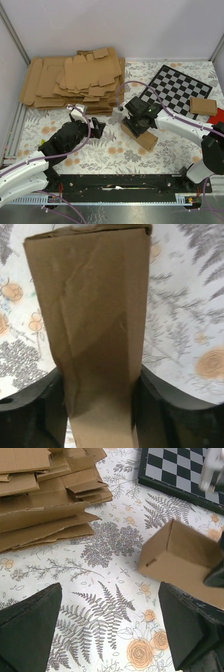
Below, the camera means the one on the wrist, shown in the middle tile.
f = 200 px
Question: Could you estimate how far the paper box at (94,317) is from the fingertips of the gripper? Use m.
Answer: The fingertips are 0.064 meters from the paper box at (94,317).

